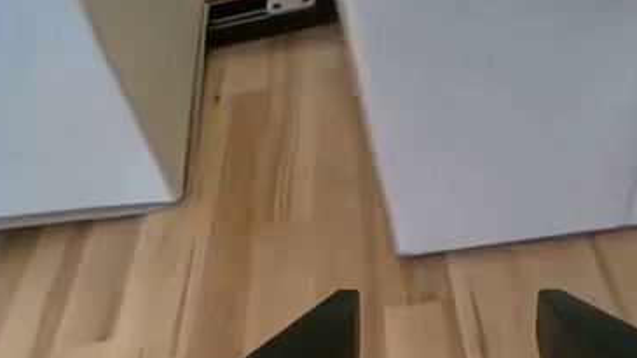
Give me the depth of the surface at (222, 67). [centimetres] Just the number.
59.3
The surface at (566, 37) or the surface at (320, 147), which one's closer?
surface at (566, 37)
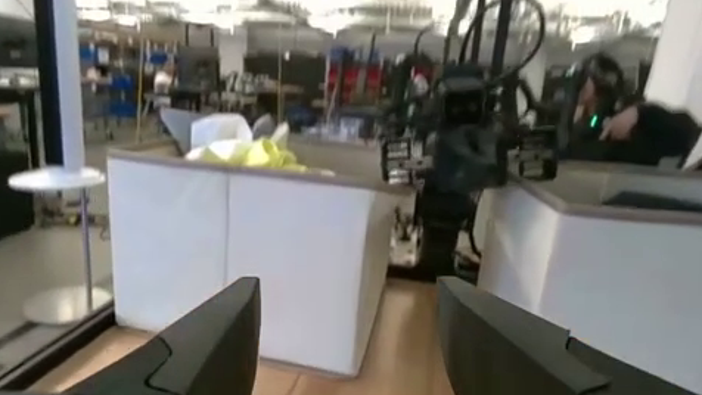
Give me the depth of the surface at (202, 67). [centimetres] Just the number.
476.6
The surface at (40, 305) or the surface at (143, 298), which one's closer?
surface at (143, 298)
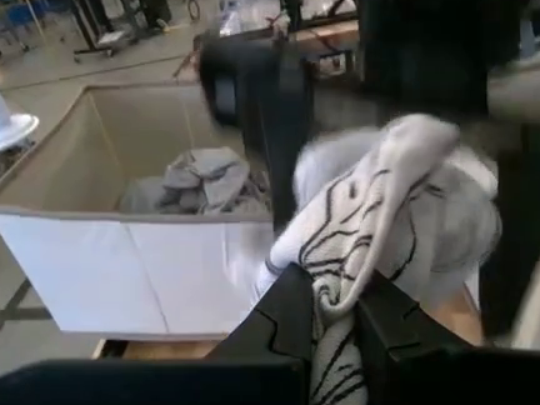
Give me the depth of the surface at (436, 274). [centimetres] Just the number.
10.7
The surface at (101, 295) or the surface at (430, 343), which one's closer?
surface at (430, 343)
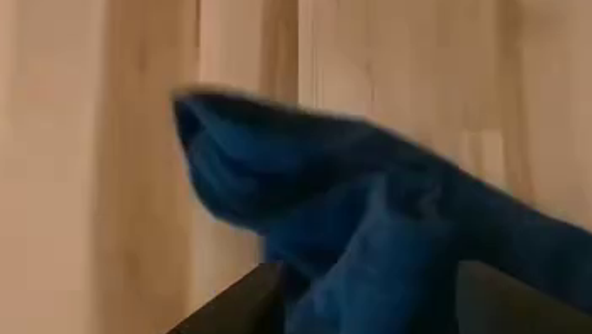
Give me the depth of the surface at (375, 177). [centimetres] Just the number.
20.5
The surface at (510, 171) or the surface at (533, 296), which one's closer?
surface at (533, 296)
